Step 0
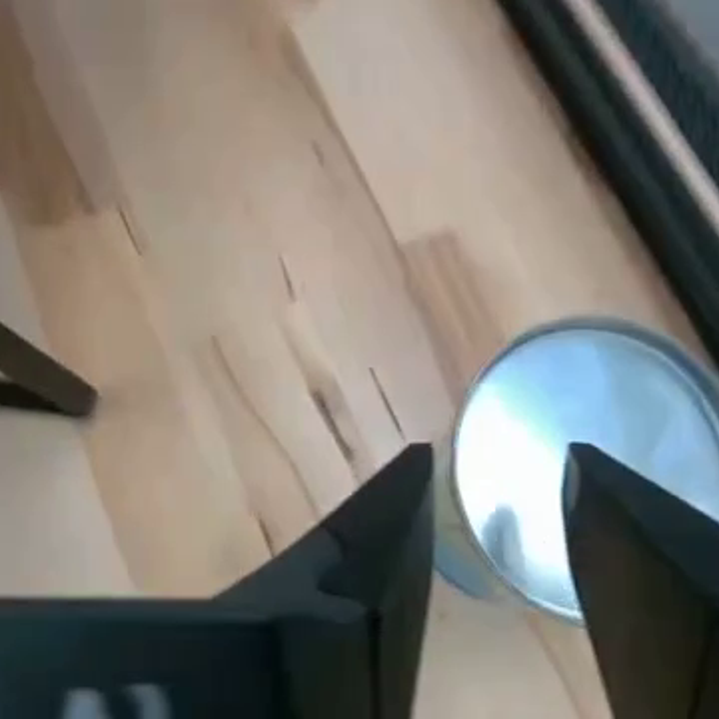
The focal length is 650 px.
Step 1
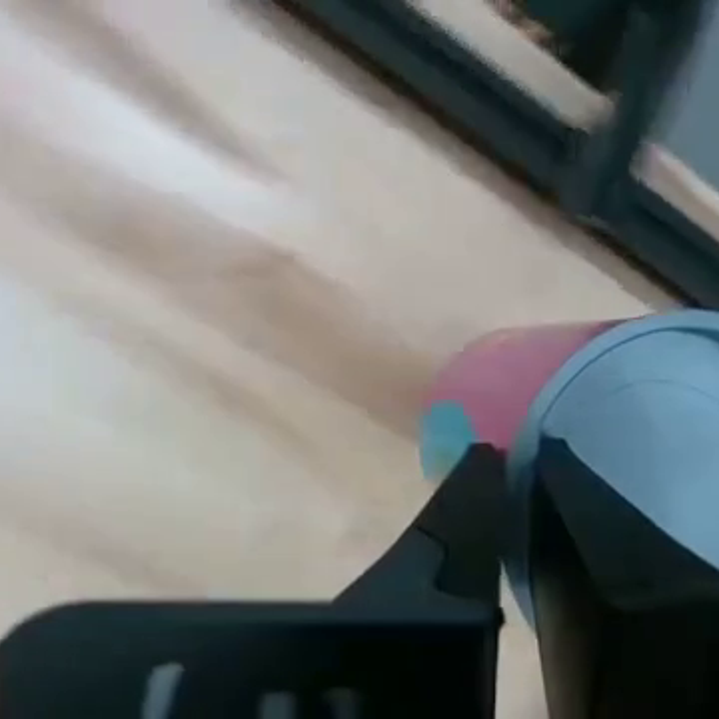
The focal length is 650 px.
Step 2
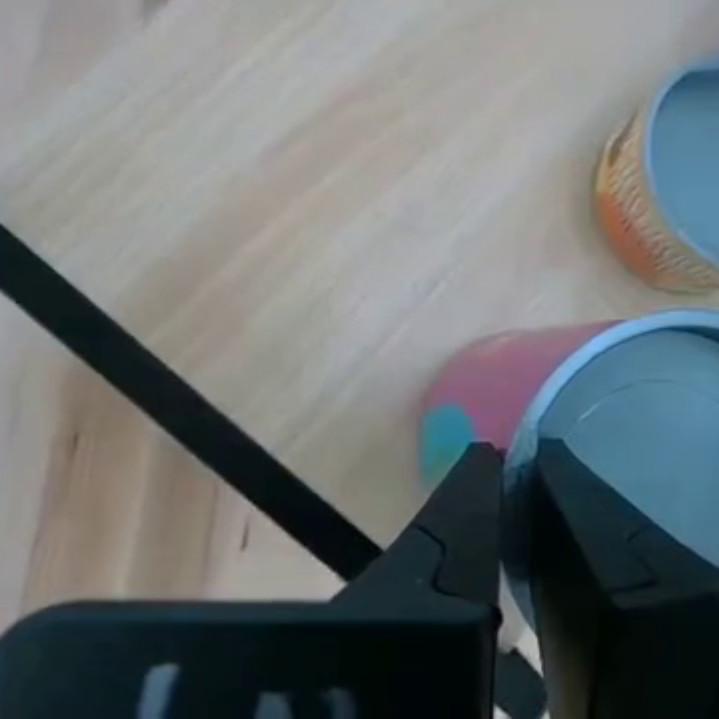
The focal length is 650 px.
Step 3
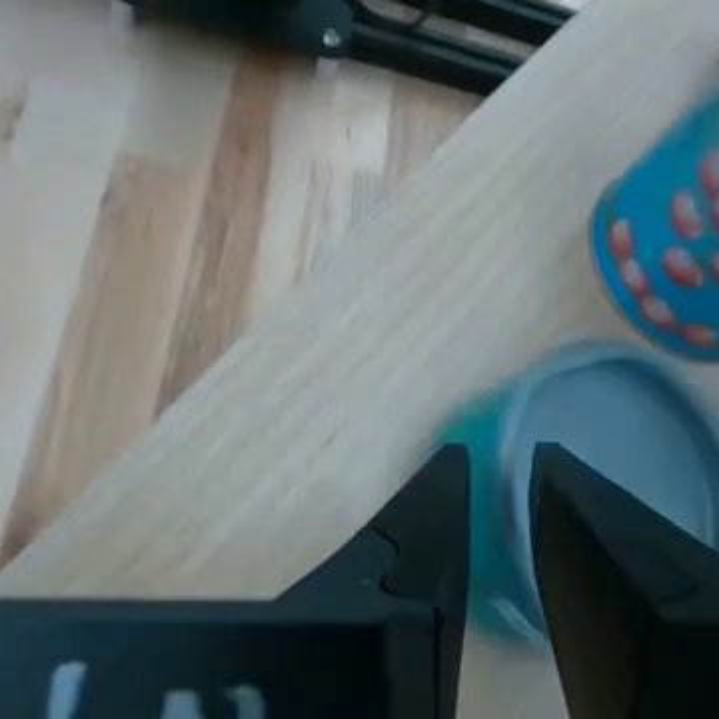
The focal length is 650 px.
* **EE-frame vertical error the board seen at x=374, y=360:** up: 0.6 centimetres
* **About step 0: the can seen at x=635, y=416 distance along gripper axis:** 3.9 centimetres
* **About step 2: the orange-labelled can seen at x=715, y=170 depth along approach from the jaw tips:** 9.5 centimetres
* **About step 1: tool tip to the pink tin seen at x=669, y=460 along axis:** 1.2 centimetres
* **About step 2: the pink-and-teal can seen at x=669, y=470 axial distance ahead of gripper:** 0.9 centimetres
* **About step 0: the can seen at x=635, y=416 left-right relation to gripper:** right
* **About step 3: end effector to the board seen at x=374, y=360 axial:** 4.1 centimetres
